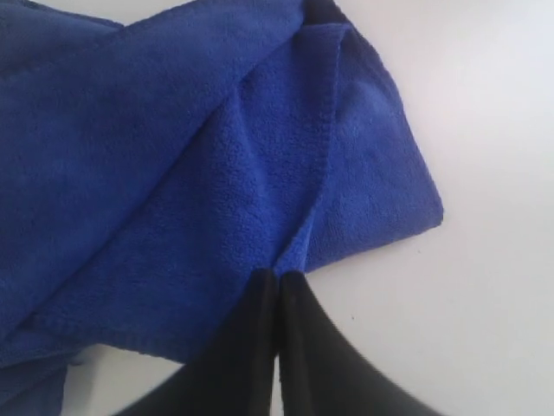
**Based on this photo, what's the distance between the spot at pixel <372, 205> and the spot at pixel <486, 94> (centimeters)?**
10.6 cm.

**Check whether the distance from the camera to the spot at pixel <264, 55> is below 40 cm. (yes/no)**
Yes.

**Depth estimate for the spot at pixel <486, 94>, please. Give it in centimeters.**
24.2 cm.

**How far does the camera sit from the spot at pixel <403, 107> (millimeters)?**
234 mm.

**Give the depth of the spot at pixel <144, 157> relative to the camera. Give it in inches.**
6.6 in.

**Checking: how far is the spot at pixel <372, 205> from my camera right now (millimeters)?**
197 mm.

